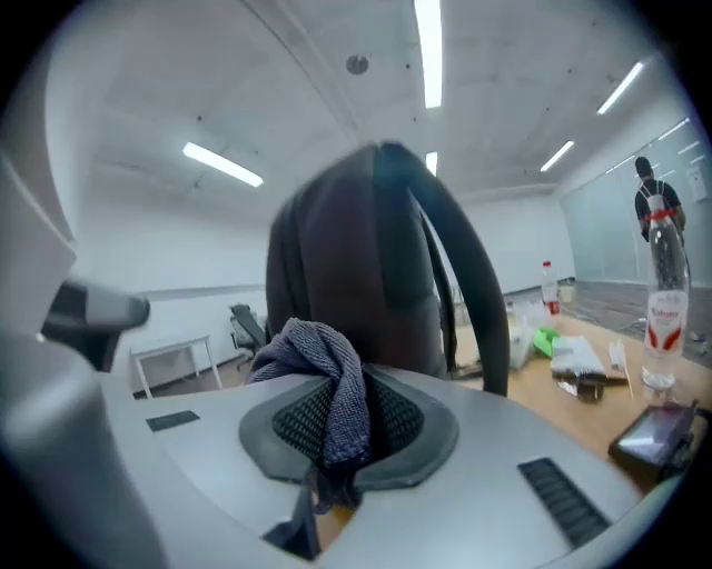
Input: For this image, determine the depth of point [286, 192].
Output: 341.1 centimetres.
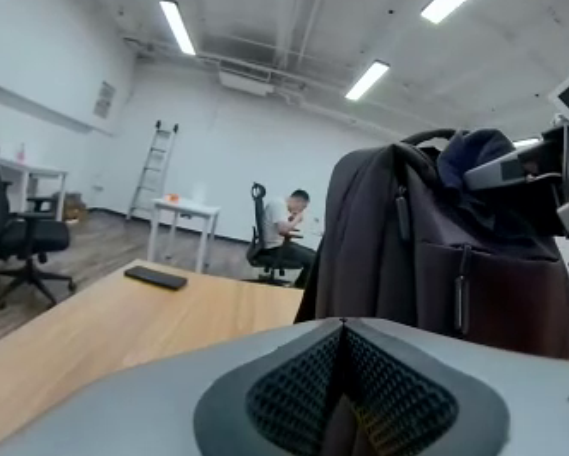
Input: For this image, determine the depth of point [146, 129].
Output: 450.4 centimetres.
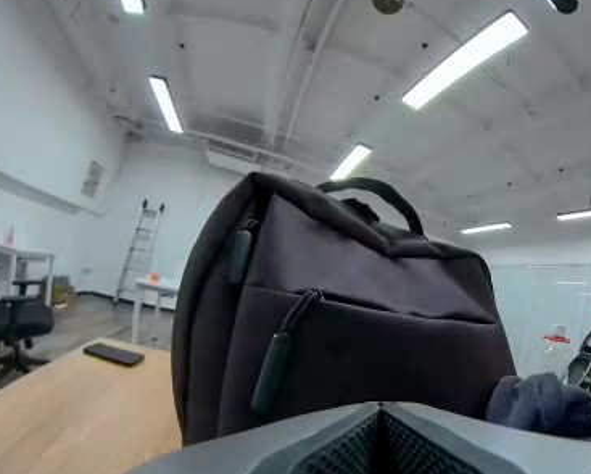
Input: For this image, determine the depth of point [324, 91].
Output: 333.8 centimetres.
